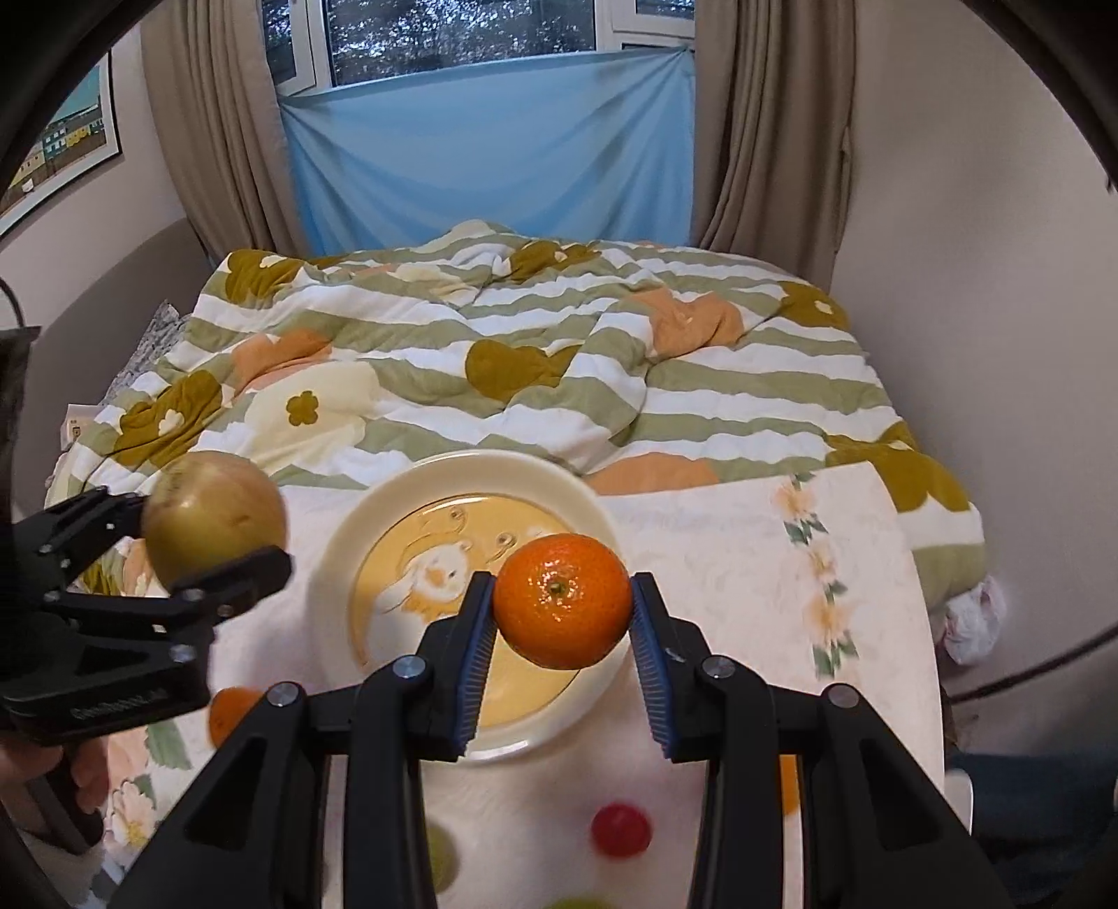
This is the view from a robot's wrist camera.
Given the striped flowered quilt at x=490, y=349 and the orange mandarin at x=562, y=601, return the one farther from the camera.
the striped flowered quilt
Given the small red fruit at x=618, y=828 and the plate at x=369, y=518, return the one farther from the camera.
the plate
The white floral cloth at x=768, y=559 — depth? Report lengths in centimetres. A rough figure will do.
27 cm
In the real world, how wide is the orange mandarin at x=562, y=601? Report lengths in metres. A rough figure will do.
0.04 m
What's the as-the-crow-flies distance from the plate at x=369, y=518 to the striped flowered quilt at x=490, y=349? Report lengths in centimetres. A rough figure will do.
45 cm
